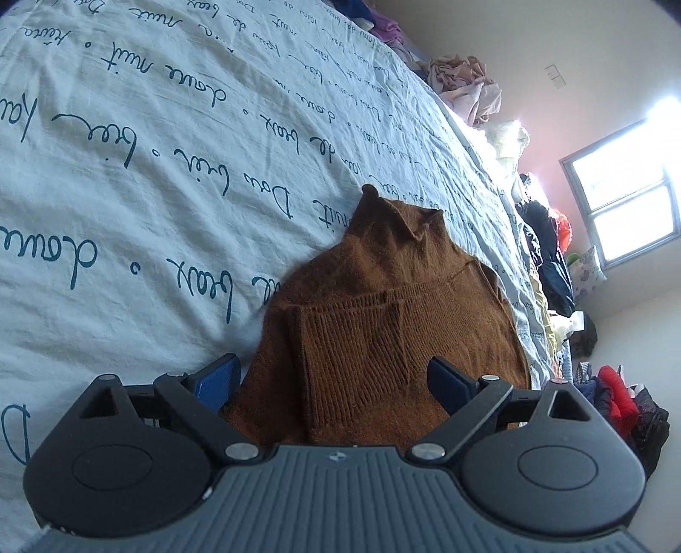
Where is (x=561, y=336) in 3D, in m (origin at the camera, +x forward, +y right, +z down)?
(0.831, 0.736, 0.167)

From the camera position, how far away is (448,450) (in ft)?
0.20

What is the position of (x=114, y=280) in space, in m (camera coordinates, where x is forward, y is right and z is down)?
(0.107, -0.090, -0.002)

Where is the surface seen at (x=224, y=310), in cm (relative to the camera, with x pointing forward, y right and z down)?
(14.6, -5.2, 1.2)

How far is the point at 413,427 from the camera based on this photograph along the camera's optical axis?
0.640 ft

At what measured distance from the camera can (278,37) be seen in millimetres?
266

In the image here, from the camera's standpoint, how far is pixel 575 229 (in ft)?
6.56

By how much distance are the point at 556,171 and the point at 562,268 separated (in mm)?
1182

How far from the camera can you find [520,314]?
1.712 feet

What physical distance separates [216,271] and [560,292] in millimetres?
1381

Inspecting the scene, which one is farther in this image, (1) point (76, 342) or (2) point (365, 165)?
(2) point (365, 165)

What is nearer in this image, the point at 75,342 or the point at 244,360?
the point at 75,342

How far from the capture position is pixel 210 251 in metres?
0.15

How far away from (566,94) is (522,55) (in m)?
0.41

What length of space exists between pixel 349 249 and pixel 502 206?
646 millimetres

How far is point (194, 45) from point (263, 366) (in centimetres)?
22.9

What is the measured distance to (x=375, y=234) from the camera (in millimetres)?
249

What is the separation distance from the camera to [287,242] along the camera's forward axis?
190mm

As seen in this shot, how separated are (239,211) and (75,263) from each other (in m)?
0.10

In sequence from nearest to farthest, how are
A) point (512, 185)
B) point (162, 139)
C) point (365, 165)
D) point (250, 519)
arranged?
1. point (250, 519)
2. point (162, 139)
3. point (365, 165)
4. point (512, 185)

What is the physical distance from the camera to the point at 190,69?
0.533 ft

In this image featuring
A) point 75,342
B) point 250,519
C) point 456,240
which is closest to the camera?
point 250,519
